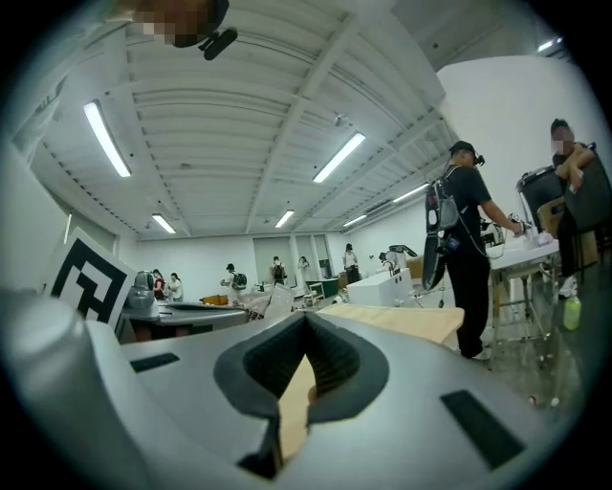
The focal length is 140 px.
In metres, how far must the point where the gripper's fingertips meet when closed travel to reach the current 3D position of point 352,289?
2.73

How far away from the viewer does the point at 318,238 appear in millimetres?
5403

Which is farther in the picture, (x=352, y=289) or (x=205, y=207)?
(x=205, y=207)

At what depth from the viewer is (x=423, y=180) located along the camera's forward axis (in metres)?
3.17

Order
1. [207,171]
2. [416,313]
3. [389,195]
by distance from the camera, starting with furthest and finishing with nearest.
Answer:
1. [389,195]
2. [207,171]
3. [416,313]

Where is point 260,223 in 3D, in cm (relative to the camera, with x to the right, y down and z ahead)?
(-137.0, -62.2, 439.0)

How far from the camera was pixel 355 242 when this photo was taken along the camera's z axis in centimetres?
529.9

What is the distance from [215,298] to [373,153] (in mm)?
5342

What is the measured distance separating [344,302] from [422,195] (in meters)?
4.02

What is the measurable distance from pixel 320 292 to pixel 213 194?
126.82 inches

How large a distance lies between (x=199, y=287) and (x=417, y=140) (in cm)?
631.5

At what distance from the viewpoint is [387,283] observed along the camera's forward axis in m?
2.26

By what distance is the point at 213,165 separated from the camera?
1938mm

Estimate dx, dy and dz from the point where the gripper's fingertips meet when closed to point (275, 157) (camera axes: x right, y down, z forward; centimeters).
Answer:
(-41.4, -132.2, 182.7)

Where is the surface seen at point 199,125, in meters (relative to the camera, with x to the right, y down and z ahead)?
(-1.279, -1.432, 1.233)

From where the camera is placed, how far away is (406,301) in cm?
232.0

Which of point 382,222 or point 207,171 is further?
point 382,222

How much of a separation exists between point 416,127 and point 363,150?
1.02m

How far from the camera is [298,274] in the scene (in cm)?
497.6

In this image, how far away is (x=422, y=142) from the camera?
6.676 feet

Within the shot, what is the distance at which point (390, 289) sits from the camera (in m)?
2.26

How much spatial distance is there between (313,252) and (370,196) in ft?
9.12

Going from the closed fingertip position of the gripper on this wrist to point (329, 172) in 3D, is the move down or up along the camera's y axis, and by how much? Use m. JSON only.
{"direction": "up", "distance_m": 1.266}

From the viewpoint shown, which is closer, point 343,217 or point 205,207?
point 205,207

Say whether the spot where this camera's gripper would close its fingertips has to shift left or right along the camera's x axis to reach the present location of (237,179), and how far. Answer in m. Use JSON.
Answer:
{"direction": "left", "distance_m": 1.245}

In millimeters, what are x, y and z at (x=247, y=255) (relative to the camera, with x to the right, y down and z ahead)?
(-1824, 372, 4423)

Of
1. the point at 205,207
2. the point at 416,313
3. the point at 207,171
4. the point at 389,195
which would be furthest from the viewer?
the point at 389,195
